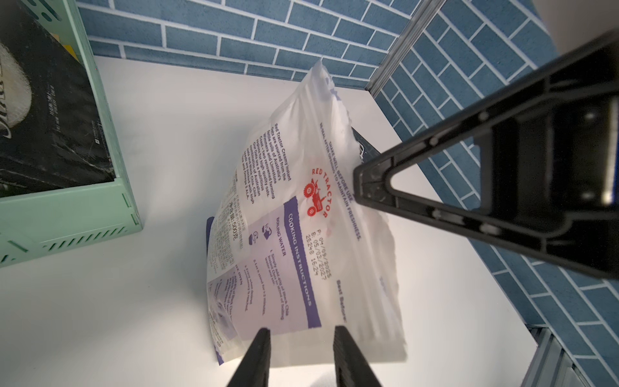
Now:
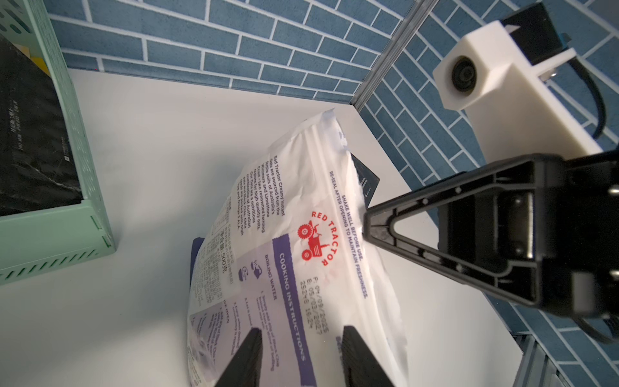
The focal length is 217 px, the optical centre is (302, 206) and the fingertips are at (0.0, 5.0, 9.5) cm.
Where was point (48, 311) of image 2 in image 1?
[86, 281]
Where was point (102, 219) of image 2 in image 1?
[130, 197]
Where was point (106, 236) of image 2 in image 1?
[134, 214]
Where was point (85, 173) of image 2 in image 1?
[116, 156]
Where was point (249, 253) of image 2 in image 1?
[261, 219]
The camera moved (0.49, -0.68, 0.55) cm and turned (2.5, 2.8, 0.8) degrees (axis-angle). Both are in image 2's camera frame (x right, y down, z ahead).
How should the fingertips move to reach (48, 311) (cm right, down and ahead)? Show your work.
In image 1: (86, 281)
Lens distortion: small
Corrected for the turn = (86, 281) rotated by (-2.5, -2.8, -0.8) degrees = (61, 299)
Disparity in x = 61 - 48 = 13 px
Pixels from centre = 61 - 302 = -241 px
Depth = (focal length * move right - pixels from centre * move ahead) / disparity = (217 * 0.49 - (-241) * 0.55) / 13 = (106.33 - (-132.55)) / 13 = 238.88 / 13 = 18.4 cm
Right of the camera: about -21.7 cm
Down from the camera: about 8.3 cm
Offset = (right, down, depth) - fingertips = (-21.7, 8.3, 18.4) - (0.0, 5.0, 9.5) = (-21.7, 3.3, 8.9) cm
Between the fingers? no
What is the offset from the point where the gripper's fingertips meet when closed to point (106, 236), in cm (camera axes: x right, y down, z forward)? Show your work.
In image 1: (134, 214)
Lens distortion: small
Corrected for the turn = (134, 214) rotated by (-2.5, -2.8, -0.8) degrees = (116, 227)
Disparity in x = 116 - 106 = 10 px
Pixels from centre = 116 - 302 = -186 px
Depth = (focal length * move right - pixels from centre * move ahead) / disparity = (217 * 0.49 - (-186) * 0.55) / 10 = (106.33 - (-102.3)) / 10 = 208.63 / 10 = 20.9 cm
Right of the camera: about -18.9 cm
Down from the camera: about 2.6 cm
Offset = (right, down, depth) - fingertips = (-18.9, 2.6, 20.9) - (0.0, 5.0, 9.5) = (-18.9, -2.4, 11.4) cm
Between the fingers? no
